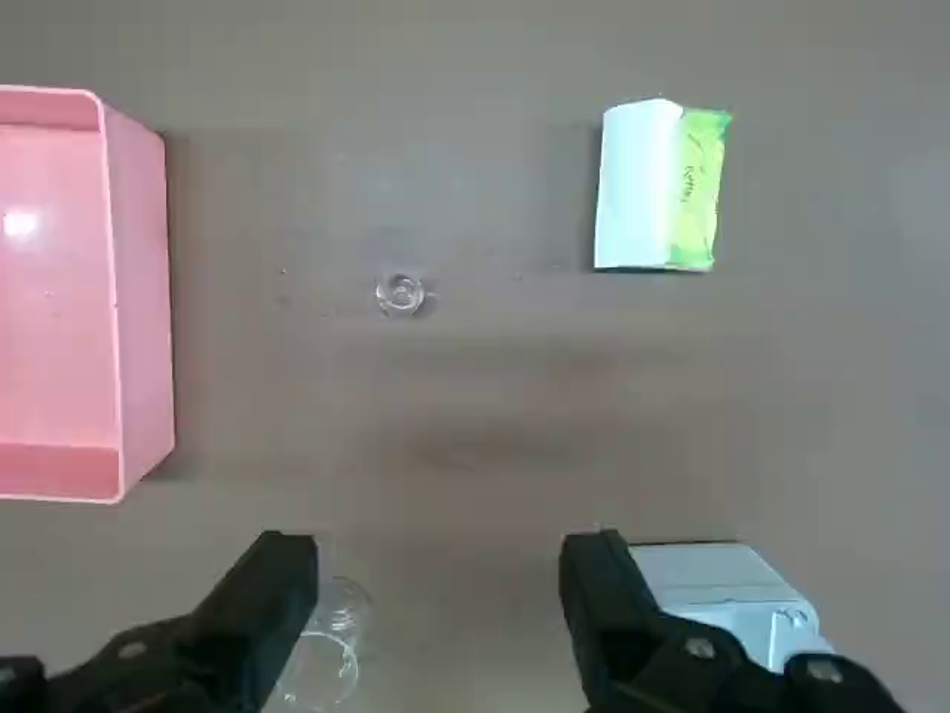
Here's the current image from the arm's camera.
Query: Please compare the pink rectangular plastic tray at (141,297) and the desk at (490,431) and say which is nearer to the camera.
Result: The pink rectangular plastic tray is closer.
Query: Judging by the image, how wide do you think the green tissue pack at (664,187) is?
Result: Around 10.3 cm, I'd say.
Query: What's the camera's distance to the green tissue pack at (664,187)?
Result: The camera is 45.6 cm from the green tissue pack at (664,187).
